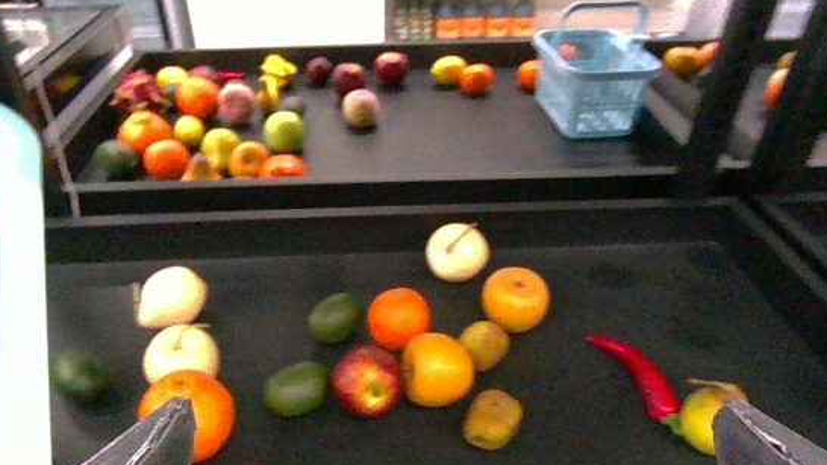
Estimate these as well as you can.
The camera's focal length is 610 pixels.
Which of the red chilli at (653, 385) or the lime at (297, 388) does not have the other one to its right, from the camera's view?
the red chilli

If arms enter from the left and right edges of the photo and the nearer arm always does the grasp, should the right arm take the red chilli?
yes

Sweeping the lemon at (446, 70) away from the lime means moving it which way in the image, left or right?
right

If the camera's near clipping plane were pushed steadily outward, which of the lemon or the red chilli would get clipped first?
the red chilli

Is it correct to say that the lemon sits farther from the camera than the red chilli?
yes

